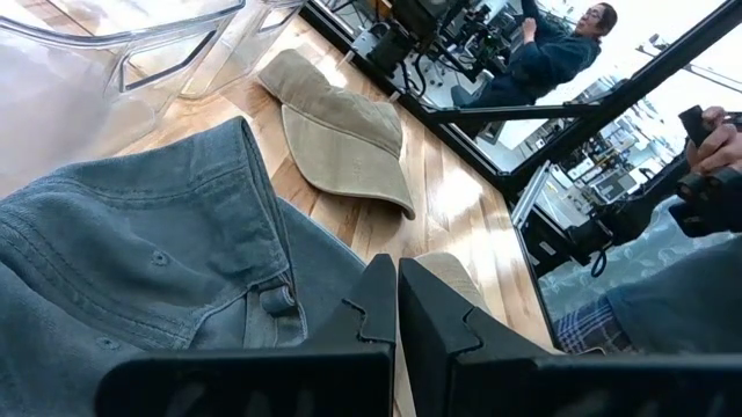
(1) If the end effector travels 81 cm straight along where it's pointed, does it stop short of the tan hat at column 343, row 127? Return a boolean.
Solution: False
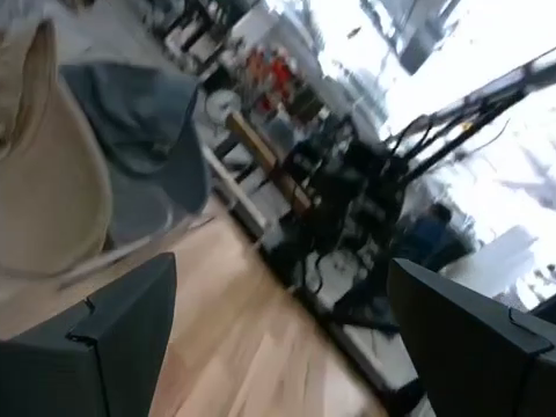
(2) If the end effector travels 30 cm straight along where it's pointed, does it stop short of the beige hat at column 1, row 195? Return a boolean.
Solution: False
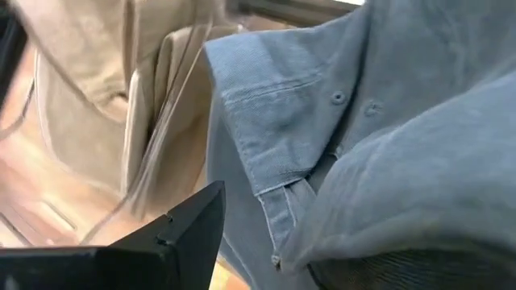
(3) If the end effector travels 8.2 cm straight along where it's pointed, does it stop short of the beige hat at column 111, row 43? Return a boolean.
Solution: True
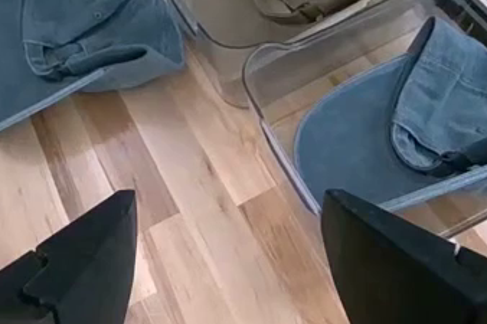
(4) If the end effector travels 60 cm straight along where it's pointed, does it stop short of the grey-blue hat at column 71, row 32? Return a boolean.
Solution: False
